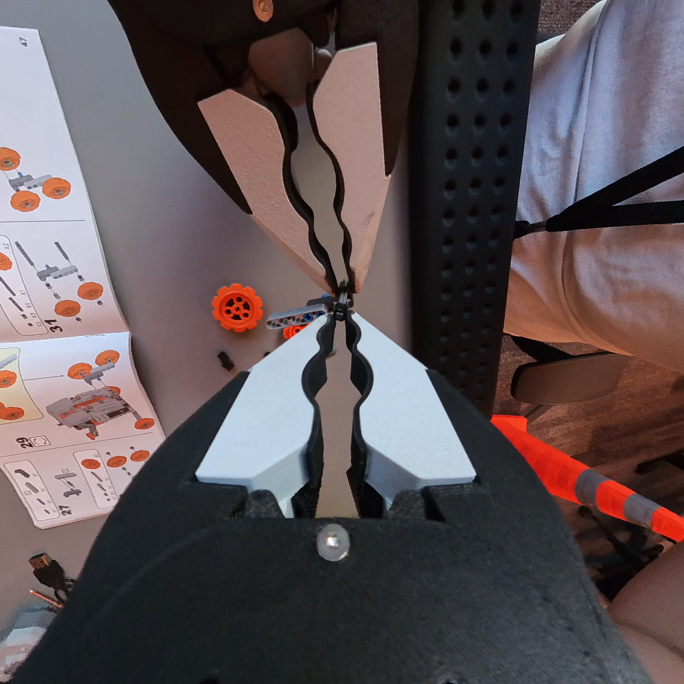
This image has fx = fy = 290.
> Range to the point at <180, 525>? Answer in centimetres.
About 5.6 cm
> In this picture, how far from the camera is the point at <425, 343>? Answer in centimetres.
About 28.3 cm
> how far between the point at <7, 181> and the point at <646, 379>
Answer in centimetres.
About 233.5 cm
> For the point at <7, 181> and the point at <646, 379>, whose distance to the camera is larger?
The point at <646, 379>
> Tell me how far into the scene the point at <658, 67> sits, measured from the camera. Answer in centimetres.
About 19.9 cm
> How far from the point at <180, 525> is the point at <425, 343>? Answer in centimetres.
About 25.7 cm
